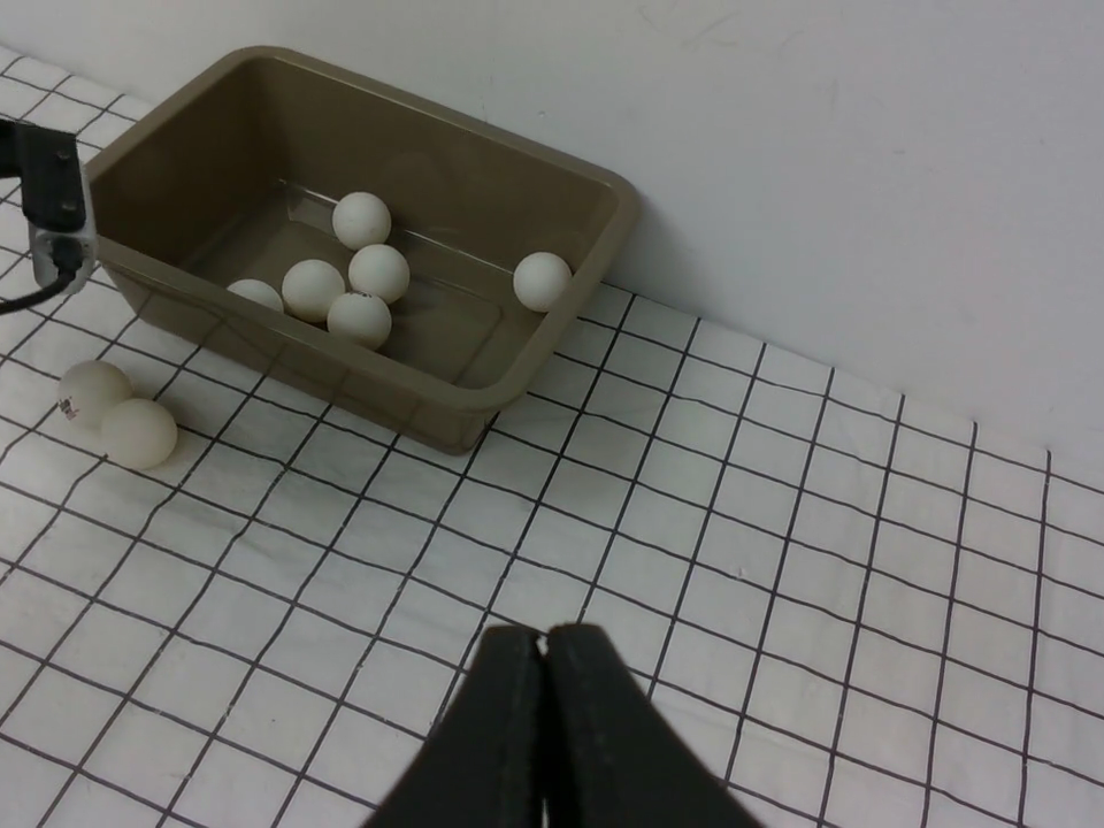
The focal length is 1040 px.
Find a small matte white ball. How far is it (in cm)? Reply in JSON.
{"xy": [361, 214], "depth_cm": 70.7}
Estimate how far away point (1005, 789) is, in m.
0.532
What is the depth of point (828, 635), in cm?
57.7
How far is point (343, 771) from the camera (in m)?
0.505
